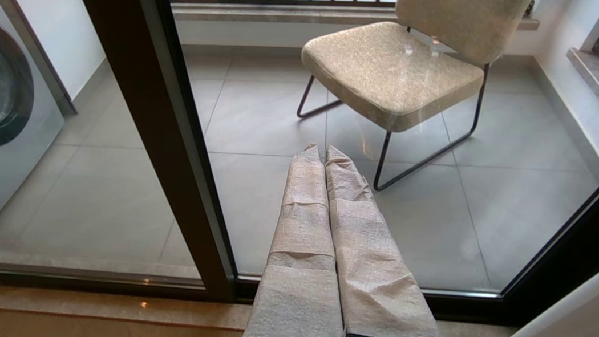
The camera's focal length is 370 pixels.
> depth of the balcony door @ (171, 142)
27.8 inches.
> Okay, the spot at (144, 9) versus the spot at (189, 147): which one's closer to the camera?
The spot at (144, 9).
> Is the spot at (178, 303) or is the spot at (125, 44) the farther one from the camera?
The spot at (178, 303).
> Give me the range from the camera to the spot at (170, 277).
48.0 inches.
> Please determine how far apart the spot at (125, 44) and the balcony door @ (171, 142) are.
8.0 inches.
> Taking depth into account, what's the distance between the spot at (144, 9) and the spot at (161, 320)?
40.2 inches.
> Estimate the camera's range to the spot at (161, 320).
47.3 inches.
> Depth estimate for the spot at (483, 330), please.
45.7 inches.
